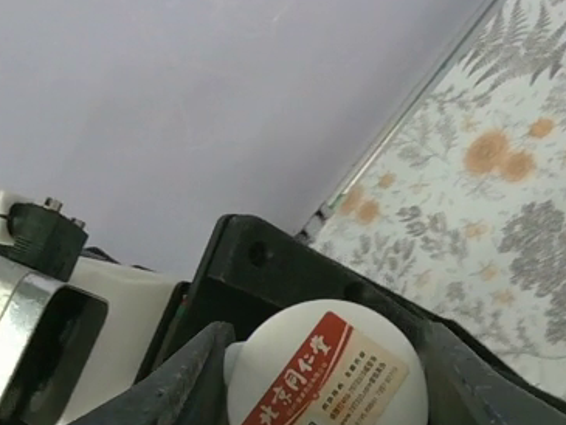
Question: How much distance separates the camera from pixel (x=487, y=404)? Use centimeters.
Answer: around 9.2cm

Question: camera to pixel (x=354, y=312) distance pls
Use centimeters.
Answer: around 13.7cm

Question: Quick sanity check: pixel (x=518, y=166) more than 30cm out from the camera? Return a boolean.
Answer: true

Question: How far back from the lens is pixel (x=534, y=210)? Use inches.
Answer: around 21.2in

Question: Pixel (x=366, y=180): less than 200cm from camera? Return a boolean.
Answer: true

